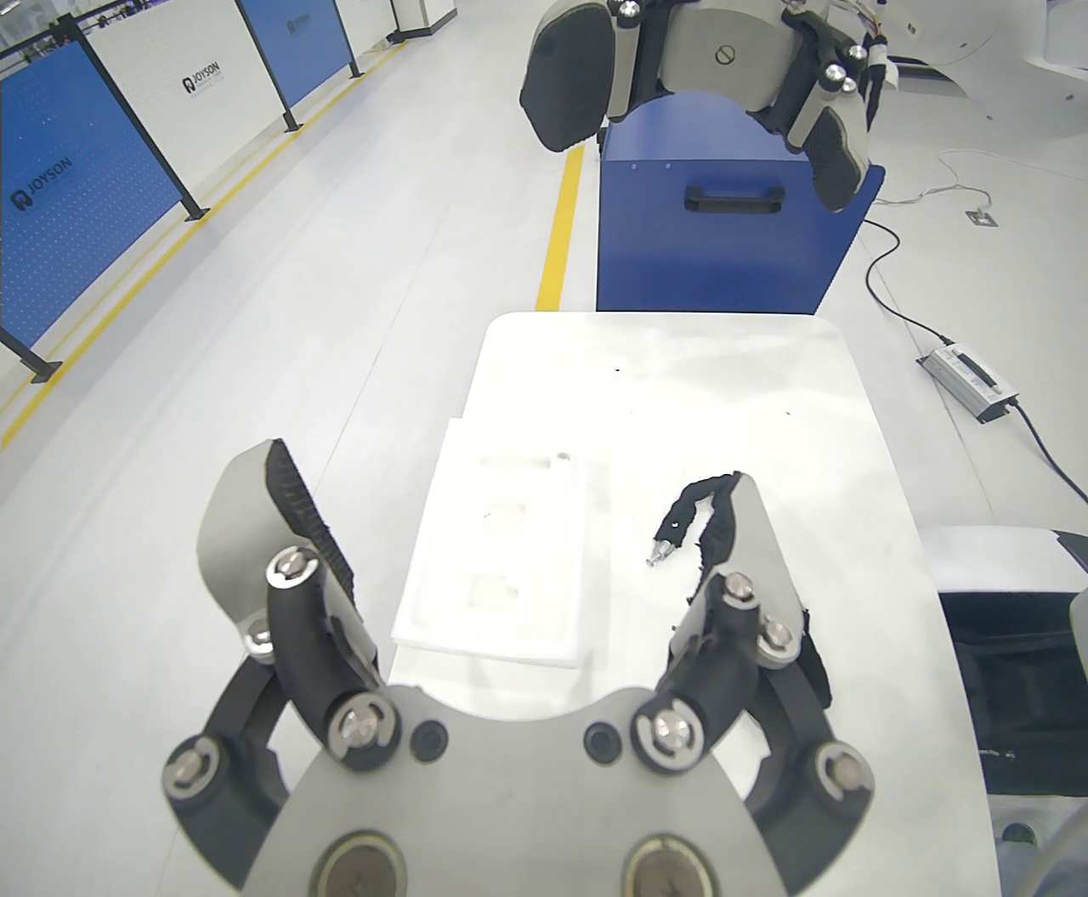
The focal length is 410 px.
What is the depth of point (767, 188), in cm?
57.8
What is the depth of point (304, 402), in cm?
156.9
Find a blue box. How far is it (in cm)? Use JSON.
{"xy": [663, 256], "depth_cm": 69.6}
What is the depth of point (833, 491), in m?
0.50
